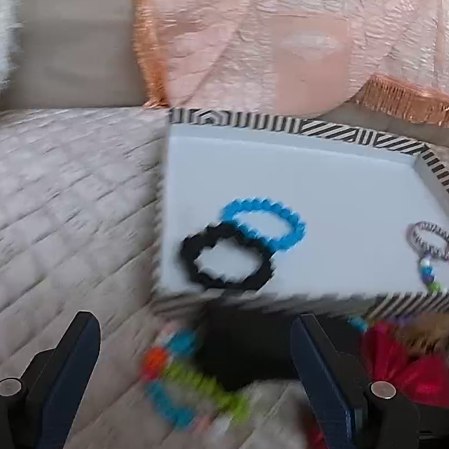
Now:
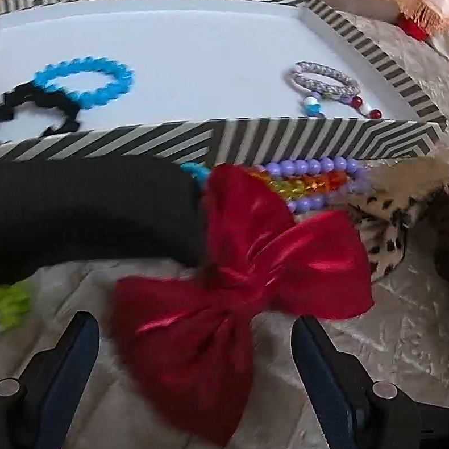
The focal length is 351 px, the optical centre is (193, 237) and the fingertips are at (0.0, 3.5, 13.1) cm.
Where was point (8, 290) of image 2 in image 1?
[232, 397]
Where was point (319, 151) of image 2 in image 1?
[431, 310]
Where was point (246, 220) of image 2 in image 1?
[386, 363]
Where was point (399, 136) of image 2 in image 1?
out of view
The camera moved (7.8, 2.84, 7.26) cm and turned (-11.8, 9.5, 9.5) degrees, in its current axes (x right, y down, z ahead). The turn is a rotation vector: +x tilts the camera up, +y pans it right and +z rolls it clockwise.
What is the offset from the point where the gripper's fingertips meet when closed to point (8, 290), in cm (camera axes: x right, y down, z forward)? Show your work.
Same point in image 1: (232, 397)
Lens distortion: too large to triangulate
Depth by eye ≈ 12.6 cm
Right of the camera ≈ -7.4 cm
Down from the camera ≈ 2.1 cm
Offset = (right, down, depth) − fingertips = (-7.4, 2.1, 12.6) − (0.0, 3.5, 13.1) = (-7.4, -1.4, -0.5) cm
Between the fingers? no
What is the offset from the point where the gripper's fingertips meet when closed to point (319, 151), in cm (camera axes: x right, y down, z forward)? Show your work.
Same point in image 1: (431, 310)
Lens distortion: too large to triangulate
Depth by eye ≈ 18.8 cm
Right of the camera ≈ 7.2 cm
Down from the camera ≈ -4.9 cm
Offset = (right, down, depth) − fingertips = (7.2, -4.9, 18.8) − (0.0, 3.5, 13.1) = (7.2, -8.4, 5.7) cm
Between the fingers? no
